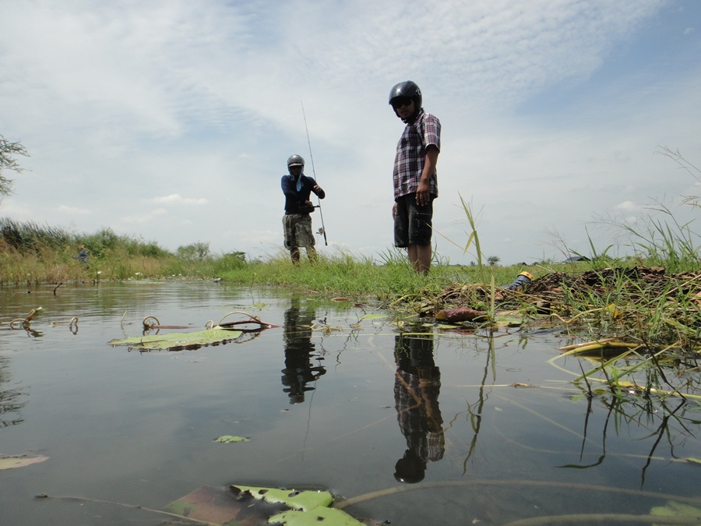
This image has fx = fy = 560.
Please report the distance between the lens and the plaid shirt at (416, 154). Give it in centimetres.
462.9 cm

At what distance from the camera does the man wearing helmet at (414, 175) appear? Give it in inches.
181.5 in

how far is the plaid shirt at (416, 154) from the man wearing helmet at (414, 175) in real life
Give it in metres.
0.178 m

